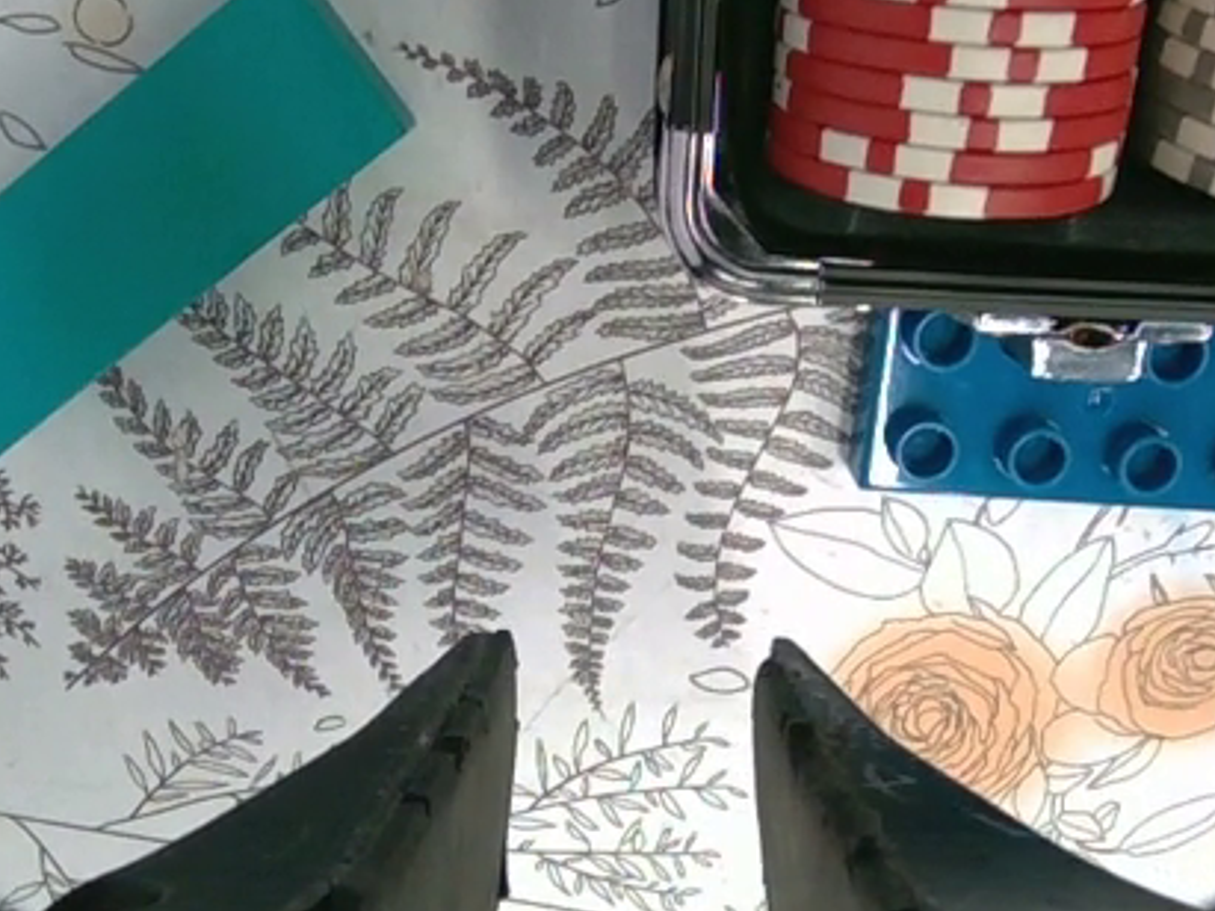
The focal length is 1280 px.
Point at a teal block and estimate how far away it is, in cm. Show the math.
Location: (258, 116)
Opposite edges: (68, 137), (199, 294)
Apparent size = sqrt((199 - 68)**2 + (294 - 137)**2) = 204 px
Real size ~ 2.4 cm
Depth = focal length * real size / apparent size = 1280 * 2.4 / 204 = 15.1 cm
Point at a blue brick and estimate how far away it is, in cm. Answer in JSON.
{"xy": [1183, 439], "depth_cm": 18.0}
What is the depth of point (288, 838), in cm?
8.6
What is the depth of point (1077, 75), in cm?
12.7
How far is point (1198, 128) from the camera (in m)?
0.137
